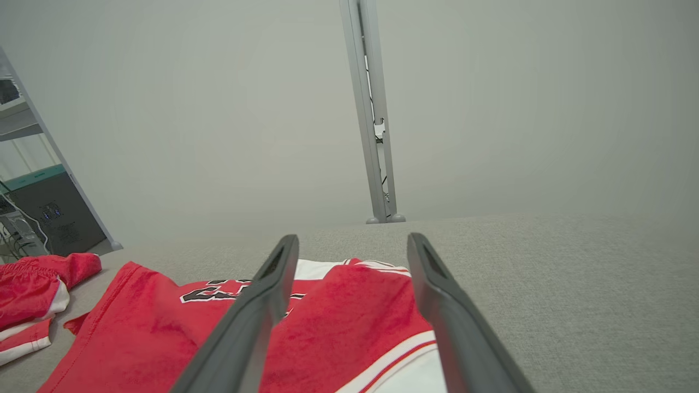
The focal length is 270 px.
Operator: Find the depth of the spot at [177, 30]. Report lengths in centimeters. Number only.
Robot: 62.2
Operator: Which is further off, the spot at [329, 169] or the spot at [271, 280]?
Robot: spot at [329, 169]
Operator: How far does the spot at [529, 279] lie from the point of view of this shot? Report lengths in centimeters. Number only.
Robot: 27.9
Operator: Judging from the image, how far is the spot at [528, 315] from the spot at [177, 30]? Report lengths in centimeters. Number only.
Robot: 84.6
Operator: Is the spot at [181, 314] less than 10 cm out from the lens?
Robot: no
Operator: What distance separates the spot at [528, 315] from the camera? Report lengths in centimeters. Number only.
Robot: 23.9
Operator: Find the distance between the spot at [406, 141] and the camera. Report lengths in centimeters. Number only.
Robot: 66.3
